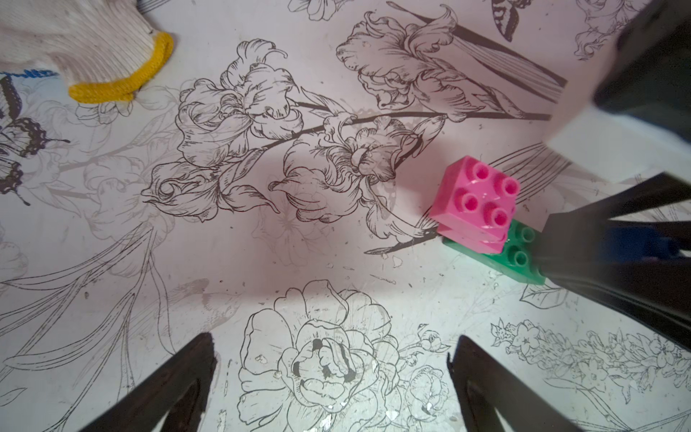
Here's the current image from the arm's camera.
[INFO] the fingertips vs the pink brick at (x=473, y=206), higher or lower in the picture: lower
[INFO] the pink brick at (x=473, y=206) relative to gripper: right by 0.07 m, up by 0.04 m and forward by 0.05 m
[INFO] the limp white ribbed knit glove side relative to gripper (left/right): left
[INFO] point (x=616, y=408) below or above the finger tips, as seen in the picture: below
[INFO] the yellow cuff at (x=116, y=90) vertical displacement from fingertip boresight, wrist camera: up by 0.08 m
